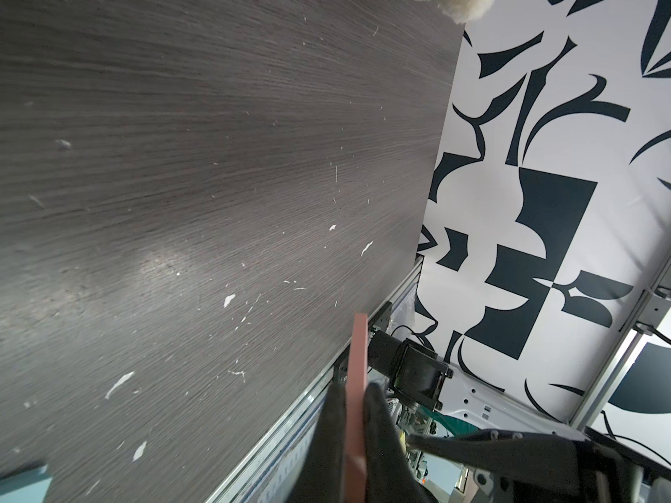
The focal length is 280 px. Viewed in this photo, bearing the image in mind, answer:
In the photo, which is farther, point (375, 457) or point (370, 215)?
point (370, 215)

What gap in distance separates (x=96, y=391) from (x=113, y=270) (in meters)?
0.07

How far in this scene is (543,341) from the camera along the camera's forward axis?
0.64 meters

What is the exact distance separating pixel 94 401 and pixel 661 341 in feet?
2.69

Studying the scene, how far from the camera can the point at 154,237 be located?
16.1 centimetres

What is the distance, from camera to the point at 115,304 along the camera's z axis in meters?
0.16

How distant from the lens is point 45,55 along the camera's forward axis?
4.22 inches

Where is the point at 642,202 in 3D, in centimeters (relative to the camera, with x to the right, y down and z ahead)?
(54.4, -8.2, 46.7)

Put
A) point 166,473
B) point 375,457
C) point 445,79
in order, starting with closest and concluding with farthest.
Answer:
point 375,457 → point 166,473 → point 445,79

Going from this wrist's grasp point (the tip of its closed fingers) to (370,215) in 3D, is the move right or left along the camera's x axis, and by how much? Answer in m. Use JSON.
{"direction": "right", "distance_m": 0.045}

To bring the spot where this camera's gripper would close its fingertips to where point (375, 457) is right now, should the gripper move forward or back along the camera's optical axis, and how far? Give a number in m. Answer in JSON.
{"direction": "back", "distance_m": 0.031}

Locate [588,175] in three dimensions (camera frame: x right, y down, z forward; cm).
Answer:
(47.5, -13.3, 49.9)

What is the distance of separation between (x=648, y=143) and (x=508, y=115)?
0.22 metres

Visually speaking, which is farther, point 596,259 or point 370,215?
point 596,259

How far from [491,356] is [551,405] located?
0.533 feet

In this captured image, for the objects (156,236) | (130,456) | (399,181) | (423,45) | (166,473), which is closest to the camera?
(156,236)

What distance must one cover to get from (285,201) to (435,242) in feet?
1.84

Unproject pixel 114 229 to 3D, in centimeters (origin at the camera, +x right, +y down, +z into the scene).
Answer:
(-10.8, -1.1, 14.4)

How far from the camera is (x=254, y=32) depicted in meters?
0.17

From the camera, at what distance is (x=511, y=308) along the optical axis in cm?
65.3

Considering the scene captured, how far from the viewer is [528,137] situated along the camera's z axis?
1.752 ft

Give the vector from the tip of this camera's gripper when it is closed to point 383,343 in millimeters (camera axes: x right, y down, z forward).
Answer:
(81, 101, 391)

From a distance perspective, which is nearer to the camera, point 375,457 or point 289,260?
point 375,457

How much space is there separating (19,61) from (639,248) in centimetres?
77.7

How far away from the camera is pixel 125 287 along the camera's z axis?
0.514ft

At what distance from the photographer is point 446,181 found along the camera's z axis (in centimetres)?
65.0

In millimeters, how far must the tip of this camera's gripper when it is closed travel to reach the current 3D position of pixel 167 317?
140
